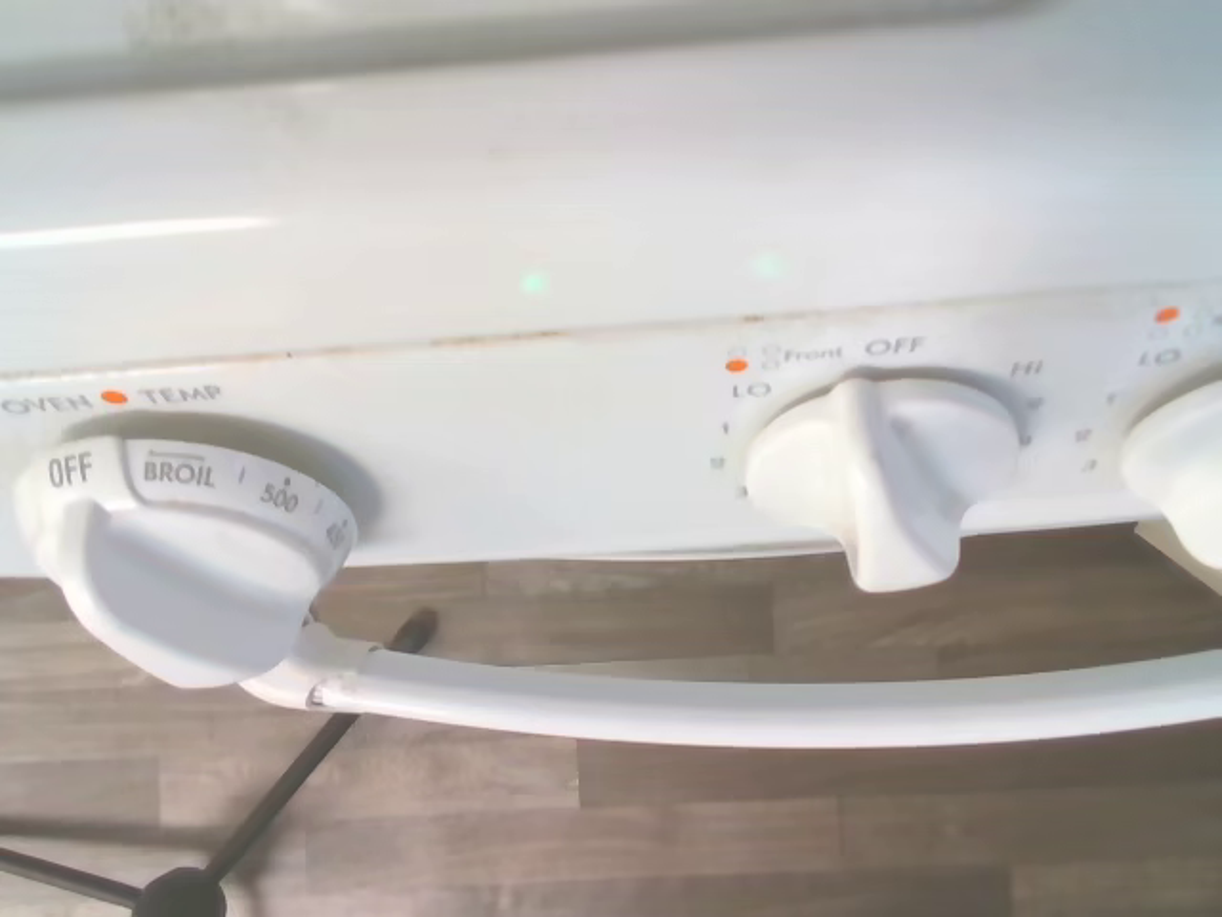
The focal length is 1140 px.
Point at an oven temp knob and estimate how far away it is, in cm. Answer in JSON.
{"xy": [184, 566], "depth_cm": 20.2}
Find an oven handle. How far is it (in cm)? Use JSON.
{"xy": [764, 696], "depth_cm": 30.6}
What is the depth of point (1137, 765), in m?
1.083
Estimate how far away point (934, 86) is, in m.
0.158
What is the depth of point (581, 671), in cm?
110.1
